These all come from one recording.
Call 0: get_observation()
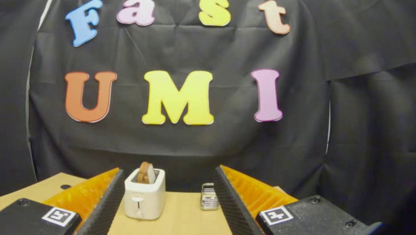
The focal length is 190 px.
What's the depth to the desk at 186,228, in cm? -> 48.6 centimetres
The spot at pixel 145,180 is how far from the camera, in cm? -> 58.1 centimetres
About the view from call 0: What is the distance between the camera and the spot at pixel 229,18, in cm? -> 93.4 centimetres
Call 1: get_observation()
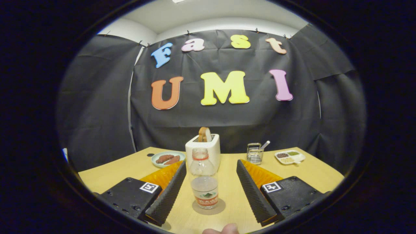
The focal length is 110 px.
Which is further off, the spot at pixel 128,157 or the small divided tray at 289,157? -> the spot at pixel 128,157
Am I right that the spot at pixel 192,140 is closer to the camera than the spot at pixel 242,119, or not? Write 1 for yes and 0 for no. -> 1
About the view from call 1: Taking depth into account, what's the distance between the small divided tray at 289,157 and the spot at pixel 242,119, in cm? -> 39.3 centimetres
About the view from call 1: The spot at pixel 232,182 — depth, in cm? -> 30.5 centimetres
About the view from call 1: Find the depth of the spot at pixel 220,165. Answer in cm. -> 43.3 centimetres
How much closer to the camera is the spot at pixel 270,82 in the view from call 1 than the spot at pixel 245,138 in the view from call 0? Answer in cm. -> 24.5 centimetres
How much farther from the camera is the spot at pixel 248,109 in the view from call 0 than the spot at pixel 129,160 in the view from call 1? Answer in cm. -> 43.9 centimetres
